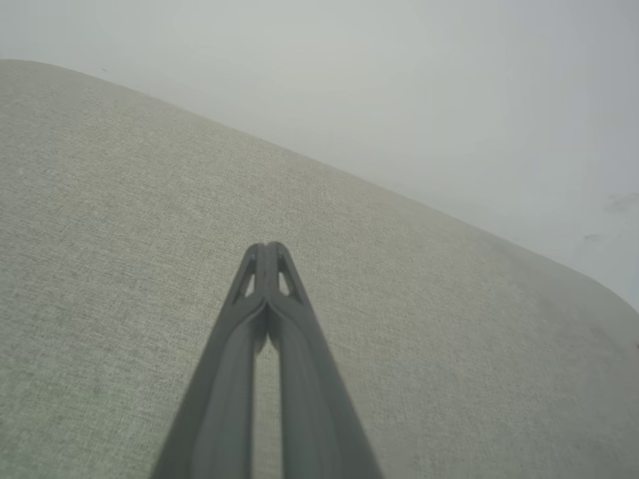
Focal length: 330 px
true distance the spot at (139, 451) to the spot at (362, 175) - 0.644 metres
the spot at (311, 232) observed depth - 0.315 metres
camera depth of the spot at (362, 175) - 0.715 metres
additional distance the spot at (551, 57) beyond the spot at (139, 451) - 0.430 metres
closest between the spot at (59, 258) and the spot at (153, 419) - the spot at (153, 419)
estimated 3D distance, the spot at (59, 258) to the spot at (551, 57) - 0.759 metres
